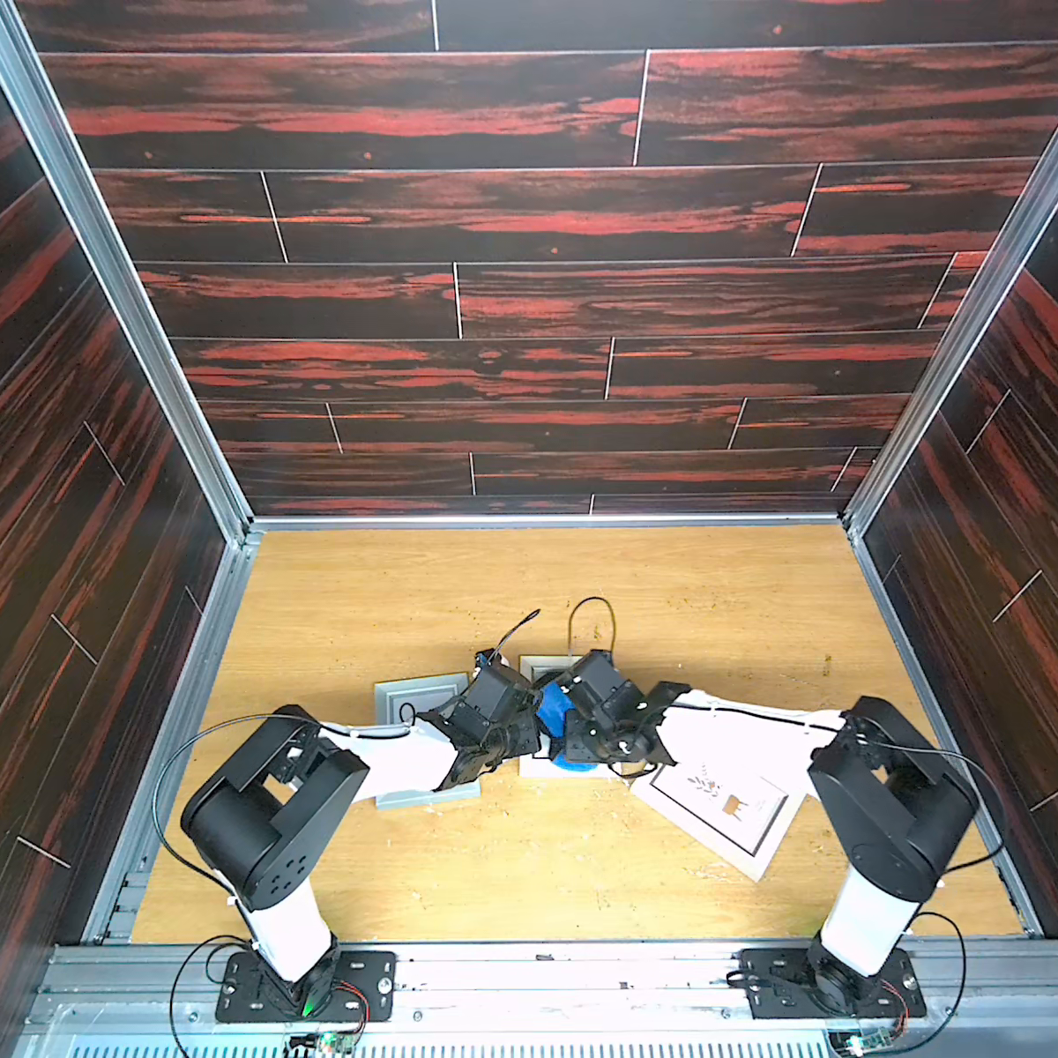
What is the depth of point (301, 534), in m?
1.22
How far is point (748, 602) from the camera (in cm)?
111.4
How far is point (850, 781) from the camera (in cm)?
47.2
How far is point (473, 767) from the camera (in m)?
0.71
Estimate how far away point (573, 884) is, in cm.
82.8
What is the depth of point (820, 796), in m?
0.49
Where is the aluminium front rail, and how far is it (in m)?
(443, 997), 0.748 m
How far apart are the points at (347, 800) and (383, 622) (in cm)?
61.0
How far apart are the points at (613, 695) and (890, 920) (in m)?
0.32
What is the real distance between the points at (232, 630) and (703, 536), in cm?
85.5
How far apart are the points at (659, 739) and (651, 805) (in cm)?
28.1
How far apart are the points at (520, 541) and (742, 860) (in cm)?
64.2
